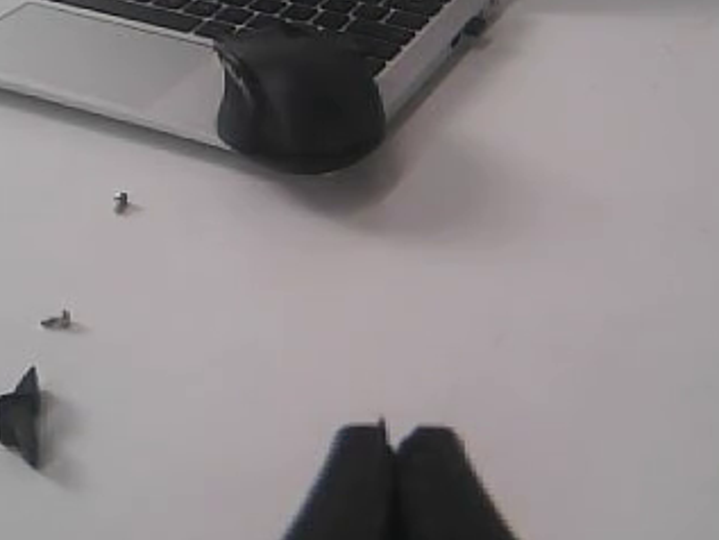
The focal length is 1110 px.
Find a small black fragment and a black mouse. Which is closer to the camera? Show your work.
Small black fragment: at (14, 418), depth ≈ 33.8 cm
Black mouse: at (302, 110), depth ≈ 44.1 cm
Compare the depths: 33.8 < 44.1
Closer to the camera: small black fragment
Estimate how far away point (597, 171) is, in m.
0.48
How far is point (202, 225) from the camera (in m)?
0.44
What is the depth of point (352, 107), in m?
0.45
